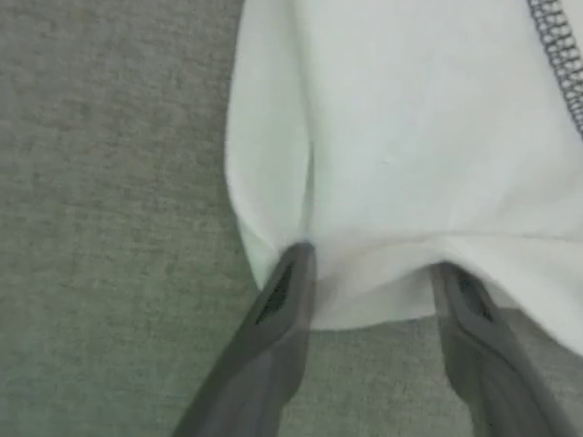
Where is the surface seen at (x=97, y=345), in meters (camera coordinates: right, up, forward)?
(-0.043, -0.028, 0.111)

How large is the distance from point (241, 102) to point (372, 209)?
0.037 meters

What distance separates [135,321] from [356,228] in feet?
0.176

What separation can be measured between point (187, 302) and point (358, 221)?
0.042 metres

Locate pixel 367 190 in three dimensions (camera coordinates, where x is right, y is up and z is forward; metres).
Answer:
(0.017, 0.007, 0.106)

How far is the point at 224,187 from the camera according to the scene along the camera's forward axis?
10.8 cm

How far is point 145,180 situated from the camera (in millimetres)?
106

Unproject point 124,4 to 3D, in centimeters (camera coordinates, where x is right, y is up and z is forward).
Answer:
(-3.4, 4.4, 10.2)

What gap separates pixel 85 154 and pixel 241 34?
4.1cm

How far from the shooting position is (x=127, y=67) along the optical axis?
4.07 inches

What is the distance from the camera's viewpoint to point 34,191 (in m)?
0.105

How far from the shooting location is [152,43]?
10.3cm

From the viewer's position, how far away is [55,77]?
0.338ft

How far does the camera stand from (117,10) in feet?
0.335

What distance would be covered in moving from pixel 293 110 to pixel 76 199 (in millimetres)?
50

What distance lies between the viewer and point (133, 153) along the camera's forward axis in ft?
0.346

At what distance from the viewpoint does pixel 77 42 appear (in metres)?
0.102
